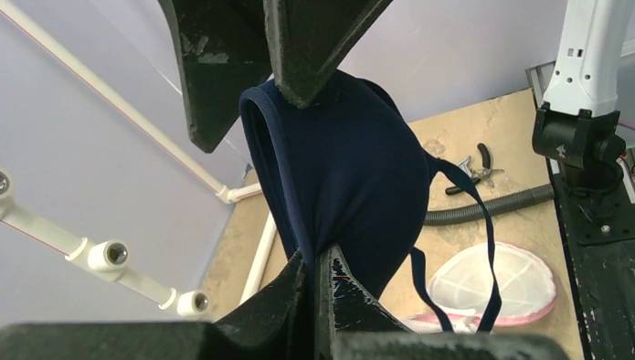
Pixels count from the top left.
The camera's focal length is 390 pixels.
camera to the point at (143,84) distance pls
I need it in mm. Return JSON.
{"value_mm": 900}
how far is it the point at (132,152) to the point at (290,8)
I need it in mm. Return JSON.
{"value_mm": 811}
Depth of the point at (534,314) minus depth of the point at (399,249), in mm? Return JSON.
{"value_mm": 267}
Checking: how far is the point at (132,152) from my camera right now, in mm? Return JSON.
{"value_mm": 845}
Next, the distance between the point at (399,249) and the point at (143,84). I need it in mm. Return JSON.
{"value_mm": 887}
Is the point at (290,8) or the point at (472,200) the nearer one? Return JSON.
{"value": "point at (290,8)"}
Where along the depth axis is the point at (33,97), counting from the camera, in mm? Return JSON.
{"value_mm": 715}
How far apart are the point at (33,97) and the point at (472,200) in real space, point to point, in mm? Return JSON.
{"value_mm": 775}
